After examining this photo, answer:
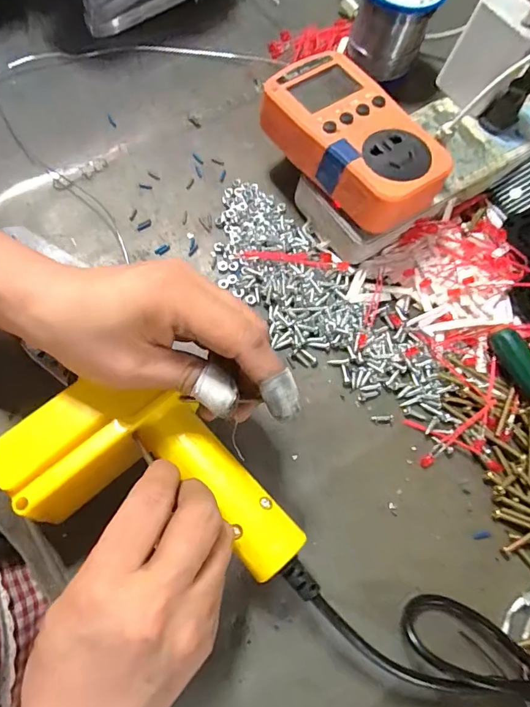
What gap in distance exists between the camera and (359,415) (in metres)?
0.288

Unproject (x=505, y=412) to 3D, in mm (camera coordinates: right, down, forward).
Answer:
(152, 41, 298)

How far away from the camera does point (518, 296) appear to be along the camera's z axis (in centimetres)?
32.8

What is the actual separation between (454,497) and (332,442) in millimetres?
81

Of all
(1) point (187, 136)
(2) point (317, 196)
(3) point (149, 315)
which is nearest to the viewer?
(3) point (149, 315)

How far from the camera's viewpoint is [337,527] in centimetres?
25.8

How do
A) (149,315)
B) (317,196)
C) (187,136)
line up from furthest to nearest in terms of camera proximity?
1. (187,136)
2. (317,196)
3. (149,315)

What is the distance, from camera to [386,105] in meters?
0.303

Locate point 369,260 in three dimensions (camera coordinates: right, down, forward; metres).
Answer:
(0.072, -0.065, 0.329)

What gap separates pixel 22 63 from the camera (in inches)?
14.05

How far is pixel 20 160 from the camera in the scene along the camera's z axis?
0.321 metres

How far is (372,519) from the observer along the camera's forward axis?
0.264 metres

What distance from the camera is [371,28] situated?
383 mm

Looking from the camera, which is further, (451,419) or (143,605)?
(451,419)

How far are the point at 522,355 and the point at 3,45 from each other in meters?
0.480

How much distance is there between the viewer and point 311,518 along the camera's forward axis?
257 millimetres

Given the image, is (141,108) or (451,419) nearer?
(451,419)

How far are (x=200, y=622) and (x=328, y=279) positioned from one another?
9.19 inches

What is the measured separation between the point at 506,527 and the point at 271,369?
0.198m

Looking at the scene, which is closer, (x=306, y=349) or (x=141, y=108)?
(x=306, y=349)

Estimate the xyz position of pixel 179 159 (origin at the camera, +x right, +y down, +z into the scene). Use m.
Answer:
(-0.072, -0.151, 0.347)

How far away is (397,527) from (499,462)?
0.255 feet

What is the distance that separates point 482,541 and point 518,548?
19mm
